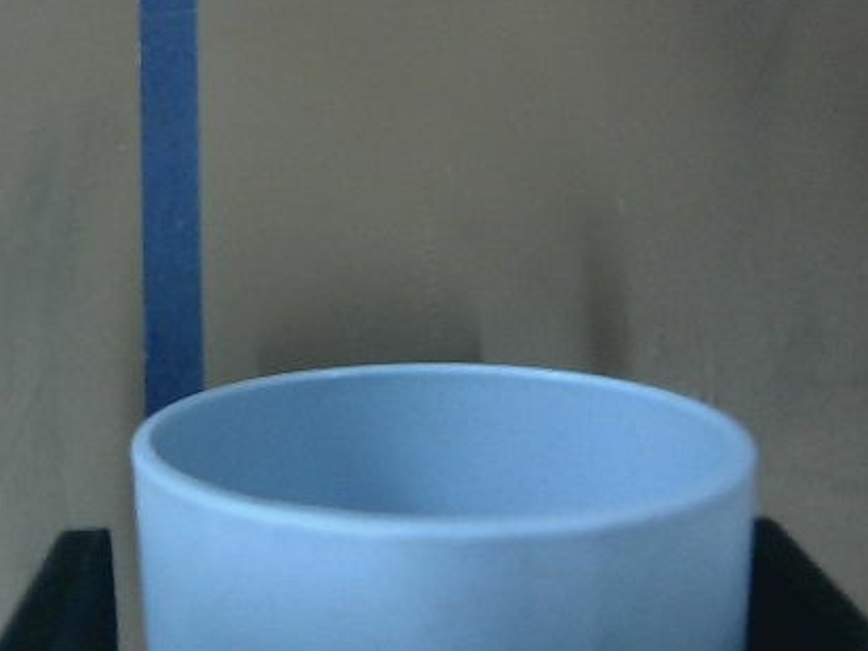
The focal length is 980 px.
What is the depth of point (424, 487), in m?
0.162
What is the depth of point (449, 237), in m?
0.173
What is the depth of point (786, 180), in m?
0.179
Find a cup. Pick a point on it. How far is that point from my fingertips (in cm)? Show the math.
Where the fingertips would meet: at (410, 545), depth ≈ 16.0 cm
Cup: at (367, 527), depth ≈ 9.9 cm
Forward = object depth - fingertip depth = 9.9 - 16.0 = -6.1 cm
Right of the fingertips ≈ -0.9 cm
Down from the fingertips ≈ -2.4 cm
Total distance = √(forward² + right² + down²) = √((-6.1)² + (-0.9)² + (-2.4)²) = 6.6 cm
